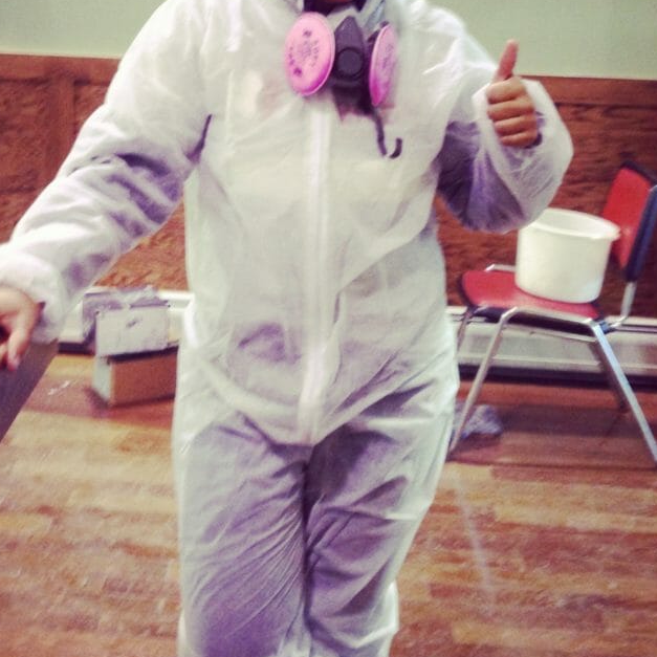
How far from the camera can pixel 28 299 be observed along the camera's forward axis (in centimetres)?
127

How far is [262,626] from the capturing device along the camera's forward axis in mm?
1540

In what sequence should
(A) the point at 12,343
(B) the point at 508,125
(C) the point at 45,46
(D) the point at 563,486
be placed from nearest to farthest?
1. (A) the point at 12,343
2. (B) the point at 508,125
3. (D) the point at 563,486
4. (C) the point at 45,46

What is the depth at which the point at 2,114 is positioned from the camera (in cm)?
397

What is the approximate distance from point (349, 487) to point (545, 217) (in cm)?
216

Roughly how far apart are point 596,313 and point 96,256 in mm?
2067

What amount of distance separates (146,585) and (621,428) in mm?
1630

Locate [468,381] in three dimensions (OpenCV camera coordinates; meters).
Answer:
(0.45, 0.17, 3.95)

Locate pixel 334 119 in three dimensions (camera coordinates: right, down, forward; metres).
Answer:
(0.01, -0.26, 1.50)

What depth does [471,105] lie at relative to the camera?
5.23ft

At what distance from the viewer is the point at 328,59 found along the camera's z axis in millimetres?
1450

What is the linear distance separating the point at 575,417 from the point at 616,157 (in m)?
0.85

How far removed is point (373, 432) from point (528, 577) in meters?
1.34

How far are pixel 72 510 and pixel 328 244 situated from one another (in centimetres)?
169

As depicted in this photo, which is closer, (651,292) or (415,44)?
(415,44)

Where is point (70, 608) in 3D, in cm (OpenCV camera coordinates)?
(-53, 58, 253)

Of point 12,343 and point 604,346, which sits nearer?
point 12,343

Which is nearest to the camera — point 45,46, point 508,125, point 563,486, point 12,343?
point 12,343

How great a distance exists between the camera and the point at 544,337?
4.00 metres

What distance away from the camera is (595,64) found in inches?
153

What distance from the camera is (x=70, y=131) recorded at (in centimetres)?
395

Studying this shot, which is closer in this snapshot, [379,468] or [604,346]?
[379,468]

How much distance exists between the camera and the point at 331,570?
1.61m
